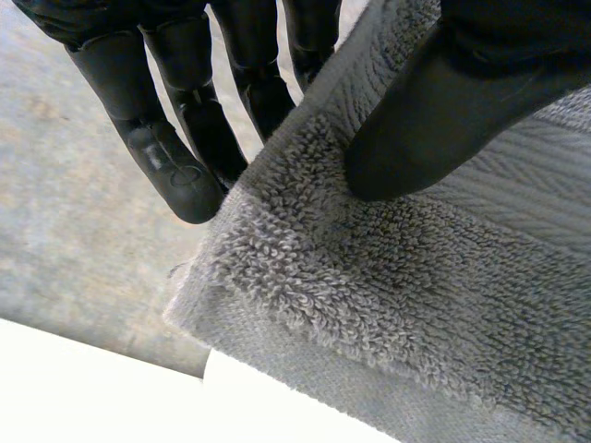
Point [23, 342] — depth?
Answer:
About 0.531 metres from the camera.
the camera and point [26, 36] more than 0.89 metres apart? Reply YES or NO.
Answer:
NO
Point [20, 131] is how far from the camera?
Answer:
Point [20, 131] sits about 0.538 metres away.
how far away is point [138, 221] from the camera in this shot
Answer:
Approximately 0.609 metres.
Estimate depth: point [14, 192].
Answer:
Around 0.546 metres.
